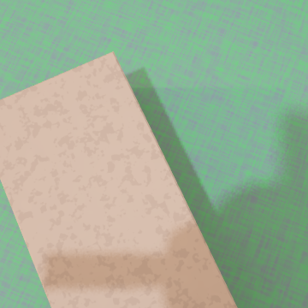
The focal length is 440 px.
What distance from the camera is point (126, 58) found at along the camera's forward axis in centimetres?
27.9

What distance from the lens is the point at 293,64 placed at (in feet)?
0.89

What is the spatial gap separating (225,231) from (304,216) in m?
0.05

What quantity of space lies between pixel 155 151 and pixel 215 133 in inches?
2.58

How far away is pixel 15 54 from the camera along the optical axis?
0.932 feet

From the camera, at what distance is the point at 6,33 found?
0.29m

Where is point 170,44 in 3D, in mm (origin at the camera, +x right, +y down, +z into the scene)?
(11, -70, 280)

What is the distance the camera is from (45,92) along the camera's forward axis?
222mm

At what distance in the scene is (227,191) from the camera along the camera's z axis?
0.842ft

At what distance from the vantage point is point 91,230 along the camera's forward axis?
0.21 m

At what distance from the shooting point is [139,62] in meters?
0.28

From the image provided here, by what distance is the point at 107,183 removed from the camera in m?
0.21

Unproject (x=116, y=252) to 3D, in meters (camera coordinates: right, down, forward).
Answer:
(-0.017, 0.045, 0.203)

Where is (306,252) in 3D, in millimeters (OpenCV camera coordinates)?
(88, 57, 246)
